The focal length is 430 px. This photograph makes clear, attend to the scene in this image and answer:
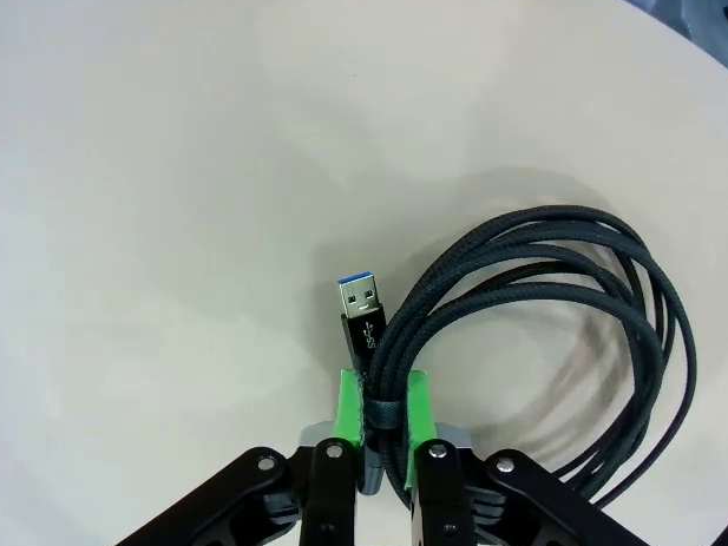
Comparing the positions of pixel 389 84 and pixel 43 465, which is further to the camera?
pixel 43 465

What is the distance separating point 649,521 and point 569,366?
6.47 inches

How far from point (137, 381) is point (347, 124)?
0.489 ft

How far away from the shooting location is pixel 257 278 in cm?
16.1

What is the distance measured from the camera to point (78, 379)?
18.0 cm

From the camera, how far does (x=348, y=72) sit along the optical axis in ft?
0.454

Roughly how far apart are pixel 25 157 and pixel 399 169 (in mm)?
172

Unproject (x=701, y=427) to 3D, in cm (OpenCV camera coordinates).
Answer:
(19.7, 8.9, 18.0)

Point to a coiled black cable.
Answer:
(544, 343)

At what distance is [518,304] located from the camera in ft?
0.529

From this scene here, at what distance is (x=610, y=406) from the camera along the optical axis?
0.573 feet

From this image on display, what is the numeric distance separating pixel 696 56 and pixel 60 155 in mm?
282

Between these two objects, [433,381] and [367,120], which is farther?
[433,381]

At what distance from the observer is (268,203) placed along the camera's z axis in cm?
15.3

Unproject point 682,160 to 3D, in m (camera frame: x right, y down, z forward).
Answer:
(0.135, -0.048, 0.141)

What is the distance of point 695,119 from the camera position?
0.442ft

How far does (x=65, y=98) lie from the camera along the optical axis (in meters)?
0.141

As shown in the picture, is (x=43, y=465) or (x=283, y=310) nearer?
(x=283, y=310)
